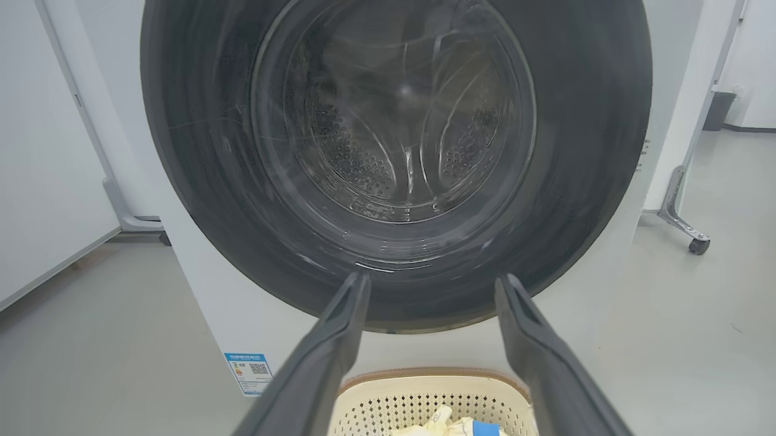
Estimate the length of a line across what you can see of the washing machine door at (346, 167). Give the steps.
Actual span ≈ 47.1 cm
Opposite edges: (164, 167), (634, 167)
Span in pixels = 634 - 164 = 470 px
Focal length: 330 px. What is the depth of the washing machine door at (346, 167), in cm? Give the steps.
Depth = focal length · actual span / span in pixels = 330 · 47.1 / 470 = 33.1 cm
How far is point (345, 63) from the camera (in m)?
0.350
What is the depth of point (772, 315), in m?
0.772
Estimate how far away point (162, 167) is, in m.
0.359
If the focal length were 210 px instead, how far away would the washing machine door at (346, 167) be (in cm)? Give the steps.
Depth = focal length · actual span / span in pixels = 210 · 47.1 / 470 = 21.0 cm
